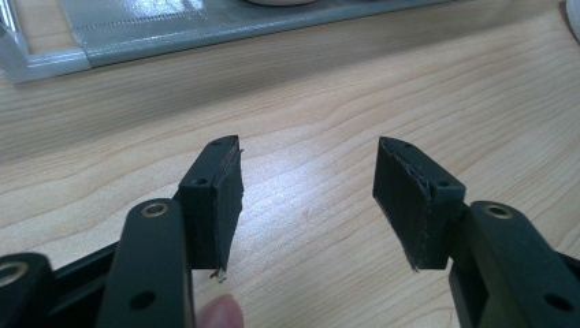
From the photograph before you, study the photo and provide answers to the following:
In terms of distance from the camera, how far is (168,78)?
16.9cm

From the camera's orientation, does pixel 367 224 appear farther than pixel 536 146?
No

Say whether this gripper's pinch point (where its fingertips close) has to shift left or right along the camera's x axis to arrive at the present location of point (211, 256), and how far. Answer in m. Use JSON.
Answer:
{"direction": "left", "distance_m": 0.026}

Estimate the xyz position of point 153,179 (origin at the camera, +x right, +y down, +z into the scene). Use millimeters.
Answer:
(-65, 7, 141)

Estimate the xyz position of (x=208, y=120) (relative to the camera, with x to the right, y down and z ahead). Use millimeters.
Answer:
(-45, -24, 163)

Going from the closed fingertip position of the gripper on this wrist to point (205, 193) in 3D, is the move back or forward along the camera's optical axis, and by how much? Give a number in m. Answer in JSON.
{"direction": "back", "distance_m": 0.031}

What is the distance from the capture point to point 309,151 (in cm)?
17.0

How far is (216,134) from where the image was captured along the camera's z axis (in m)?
0.160

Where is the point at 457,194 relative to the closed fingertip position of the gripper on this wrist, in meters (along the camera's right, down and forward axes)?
(0.038, 0.012, -0.033)

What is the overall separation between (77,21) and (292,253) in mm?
177

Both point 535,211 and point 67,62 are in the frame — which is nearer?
point 67,62

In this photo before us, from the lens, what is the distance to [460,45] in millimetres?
262

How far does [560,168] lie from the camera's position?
0.217 metres

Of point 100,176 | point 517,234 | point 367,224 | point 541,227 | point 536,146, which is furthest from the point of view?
point 536,146

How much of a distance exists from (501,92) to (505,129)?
41mm

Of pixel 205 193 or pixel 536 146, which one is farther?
pixel 536 146

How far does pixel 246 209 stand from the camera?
14.6 centimetres

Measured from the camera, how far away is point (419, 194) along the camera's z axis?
0.263 feet

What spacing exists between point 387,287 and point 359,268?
1.7 centimetres

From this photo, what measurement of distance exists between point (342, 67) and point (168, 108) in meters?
0.120

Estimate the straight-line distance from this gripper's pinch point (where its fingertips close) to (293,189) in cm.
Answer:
5.2

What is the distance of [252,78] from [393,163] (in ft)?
0.387

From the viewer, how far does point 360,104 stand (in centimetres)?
19.7

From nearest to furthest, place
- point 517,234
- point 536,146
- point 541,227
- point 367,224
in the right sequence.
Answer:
point 517,234 → point 367,224 → point 541,227 → point 536,146

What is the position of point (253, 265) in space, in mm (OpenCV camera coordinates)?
(-16, 46, 134)

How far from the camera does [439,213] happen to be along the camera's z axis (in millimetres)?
76

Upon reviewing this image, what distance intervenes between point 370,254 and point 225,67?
0.450 ft
